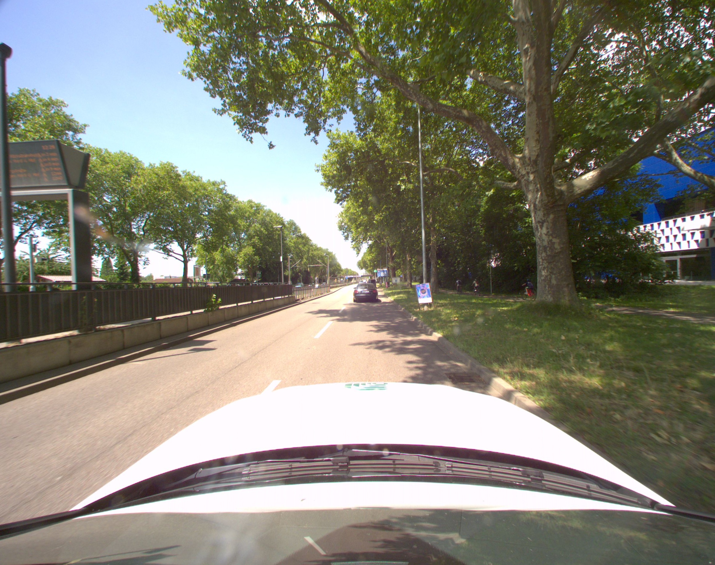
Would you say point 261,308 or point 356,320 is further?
point 261,308

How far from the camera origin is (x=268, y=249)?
62882 mm

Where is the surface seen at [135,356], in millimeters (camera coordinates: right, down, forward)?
(-4529, 1488, 5332)

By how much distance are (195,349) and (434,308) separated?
8399mm

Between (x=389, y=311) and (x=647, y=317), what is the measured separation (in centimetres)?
872

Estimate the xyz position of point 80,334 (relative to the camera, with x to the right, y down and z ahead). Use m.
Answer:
(-5.09, 0.96, 4.82)

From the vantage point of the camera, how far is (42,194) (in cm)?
507

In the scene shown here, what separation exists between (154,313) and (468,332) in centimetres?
768

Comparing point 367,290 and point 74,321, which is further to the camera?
point 367,290

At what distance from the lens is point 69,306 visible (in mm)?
4808

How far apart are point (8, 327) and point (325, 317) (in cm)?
792

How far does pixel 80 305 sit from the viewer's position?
5.02m

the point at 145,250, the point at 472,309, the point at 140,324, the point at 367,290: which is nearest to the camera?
the point at 140,324

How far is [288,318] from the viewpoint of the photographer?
1089 centimetres

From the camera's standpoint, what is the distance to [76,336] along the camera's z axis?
477cm

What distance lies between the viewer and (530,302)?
26.7ft

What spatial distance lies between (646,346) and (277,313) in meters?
11.9

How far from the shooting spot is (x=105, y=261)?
3531 centimetres

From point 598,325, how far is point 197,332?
10.1 metres

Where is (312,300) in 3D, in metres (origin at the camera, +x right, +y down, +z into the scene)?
(-4.07, 1.53, 21.62)

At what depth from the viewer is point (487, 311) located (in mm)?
9014

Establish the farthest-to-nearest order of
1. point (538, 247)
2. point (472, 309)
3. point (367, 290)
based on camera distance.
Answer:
point (367, 290)
point (472, 309)
point (538, 247)

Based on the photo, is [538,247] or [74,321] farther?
[538,247]
